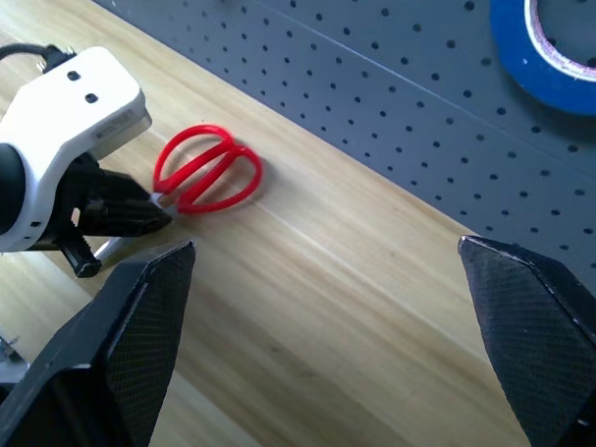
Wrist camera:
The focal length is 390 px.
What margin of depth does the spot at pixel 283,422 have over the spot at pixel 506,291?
16.9 cm

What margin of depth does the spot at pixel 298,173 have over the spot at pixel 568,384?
29.2 cm

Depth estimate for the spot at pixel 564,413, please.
6.5 cm

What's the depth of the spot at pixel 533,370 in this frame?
7.3 cm

